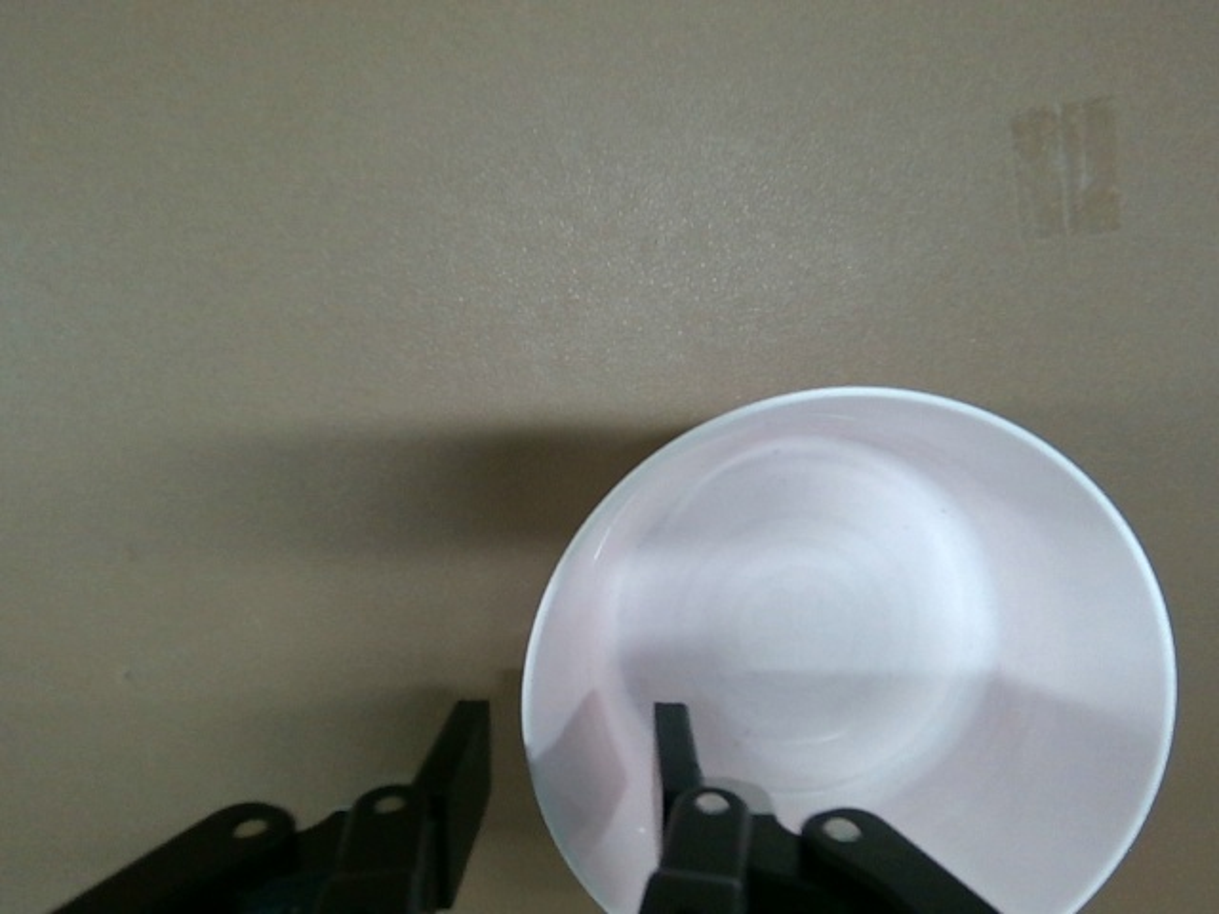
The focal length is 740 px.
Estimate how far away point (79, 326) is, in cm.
17.0
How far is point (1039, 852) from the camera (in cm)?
15.0
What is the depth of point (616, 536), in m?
0.164
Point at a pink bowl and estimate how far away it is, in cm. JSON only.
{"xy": [859, 648], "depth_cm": 17.7}
